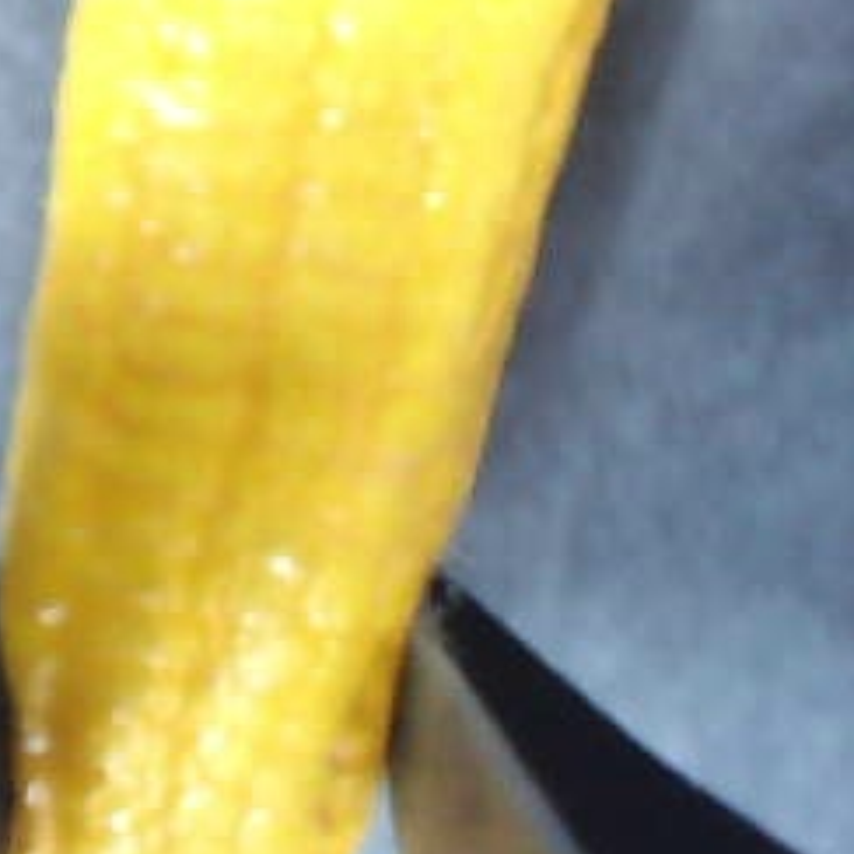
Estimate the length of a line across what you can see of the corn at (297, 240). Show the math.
Real size ~ 3.4 cm
Edges: (47, 213), (530, 267)
Size in the image = sqrt((530 - 47)**2 + (267 - 213)**2) = 486 px
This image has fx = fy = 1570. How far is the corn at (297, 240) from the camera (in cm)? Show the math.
Distance = focal length * real size / size in the image = 1570 * 3.4 / 486 = 11.0 cm
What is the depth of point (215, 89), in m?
0.10
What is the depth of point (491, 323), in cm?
10.8
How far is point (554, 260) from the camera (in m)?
0.14
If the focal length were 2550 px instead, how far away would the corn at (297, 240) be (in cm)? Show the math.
Distance = focal length * real size / size in the image = 2550 * 3.4 / 486 = 17.8 cm
